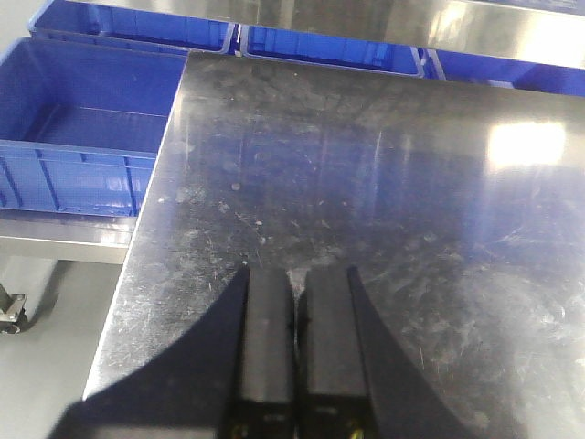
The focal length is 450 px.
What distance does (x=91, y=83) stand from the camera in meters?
1.000

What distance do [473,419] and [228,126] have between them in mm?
312

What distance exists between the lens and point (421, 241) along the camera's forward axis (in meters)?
0.372

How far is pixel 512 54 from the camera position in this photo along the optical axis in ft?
1.653

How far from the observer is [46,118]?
1006 mm

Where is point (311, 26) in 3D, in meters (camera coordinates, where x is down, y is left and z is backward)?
(-0.186, -0.031, -0.492)

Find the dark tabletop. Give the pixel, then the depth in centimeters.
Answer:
(366, 183), 41.1 centimeters

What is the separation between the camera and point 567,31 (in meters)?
0.485

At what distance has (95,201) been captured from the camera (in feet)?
2.723

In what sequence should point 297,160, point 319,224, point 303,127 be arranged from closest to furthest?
point 319,224
point 297,160
point 303,127

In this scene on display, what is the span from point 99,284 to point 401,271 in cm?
104.1

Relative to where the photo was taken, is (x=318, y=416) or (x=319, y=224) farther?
(x=319, y=224)

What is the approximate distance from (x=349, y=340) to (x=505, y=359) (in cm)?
27.3

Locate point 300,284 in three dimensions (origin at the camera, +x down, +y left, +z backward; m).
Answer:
(0.060, -0.012, -0.318)

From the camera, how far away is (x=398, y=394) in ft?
0.237

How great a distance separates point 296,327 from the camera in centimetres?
9.9

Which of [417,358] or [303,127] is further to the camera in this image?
[303,127]

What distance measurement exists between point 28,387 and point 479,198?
3.381ft
